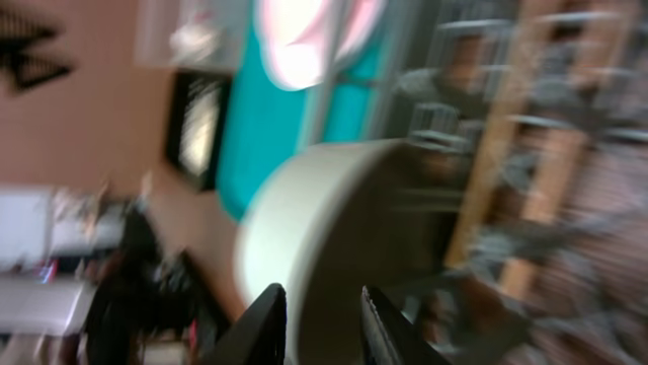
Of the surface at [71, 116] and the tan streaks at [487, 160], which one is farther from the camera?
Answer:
the surface at [71, 116]
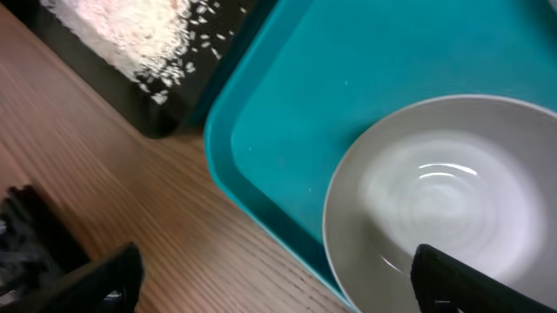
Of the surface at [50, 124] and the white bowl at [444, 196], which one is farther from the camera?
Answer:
the surface at [50, 124]
